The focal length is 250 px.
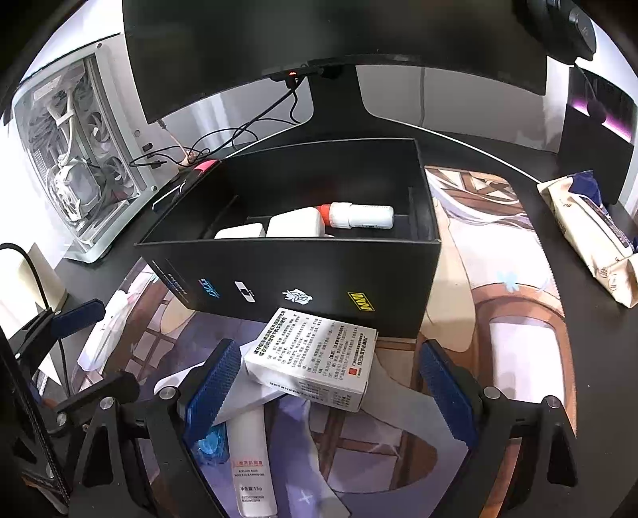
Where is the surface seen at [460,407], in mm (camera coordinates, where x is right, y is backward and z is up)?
(44, -65, -44)

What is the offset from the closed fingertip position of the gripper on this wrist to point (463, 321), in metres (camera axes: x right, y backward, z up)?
(0.080, -0.003, 0.009)

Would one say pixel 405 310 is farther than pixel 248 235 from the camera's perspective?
No

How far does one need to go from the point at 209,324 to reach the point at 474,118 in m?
0.522

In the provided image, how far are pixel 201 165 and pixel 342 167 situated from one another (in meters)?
0.249

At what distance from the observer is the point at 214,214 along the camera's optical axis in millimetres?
195

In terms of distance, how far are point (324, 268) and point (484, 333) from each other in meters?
0.105

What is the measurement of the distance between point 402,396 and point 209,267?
0.122 m

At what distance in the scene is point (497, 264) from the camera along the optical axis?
6.05 inches

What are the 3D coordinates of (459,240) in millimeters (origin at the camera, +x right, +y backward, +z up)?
(104, -176, 30)

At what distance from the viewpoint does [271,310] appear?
139 millimetres

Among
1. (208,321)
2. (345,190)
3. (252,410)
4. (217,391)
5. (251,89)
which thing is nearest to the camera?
(217,391)

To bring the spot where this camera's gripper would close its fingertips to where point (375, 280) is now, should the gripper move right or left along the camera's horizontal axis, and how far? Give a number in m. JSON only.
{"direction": "right", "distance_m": 0.018}

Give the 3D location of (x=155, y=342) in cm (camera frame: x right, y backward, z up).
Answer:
(-14.4, -15.9, -5.3)

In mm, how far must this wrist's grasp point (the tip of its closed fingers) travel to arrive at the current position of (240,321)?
70

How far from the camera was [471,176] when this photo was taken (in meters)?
0.239

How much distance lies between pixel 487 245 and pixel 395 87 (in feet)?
1.159

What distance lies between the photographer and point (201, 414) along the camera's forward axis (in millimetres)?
66

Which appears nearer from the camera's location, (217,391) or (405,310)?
(217,391)

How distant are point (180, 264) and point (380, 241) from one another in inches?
4.44

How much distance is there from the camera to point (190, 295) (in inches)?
6.05

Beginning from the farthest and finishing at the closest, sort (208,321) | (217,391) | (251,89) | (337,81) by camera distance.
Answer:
(251,89)
(337,81)
(208,321)
(217,391)

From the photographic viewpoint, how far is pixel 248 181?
20.4 cm

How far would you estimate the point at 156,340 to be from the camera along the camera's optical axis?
15.9 cm

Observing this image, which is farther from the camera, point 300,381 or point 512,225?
point 512,225

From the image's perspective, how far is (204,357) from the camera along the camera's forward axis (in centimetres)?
14.5

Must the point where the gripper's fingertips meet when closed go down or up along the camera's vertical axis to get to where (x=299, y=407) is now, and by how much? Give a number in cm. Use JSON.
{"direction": "down", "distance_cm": 3.3}
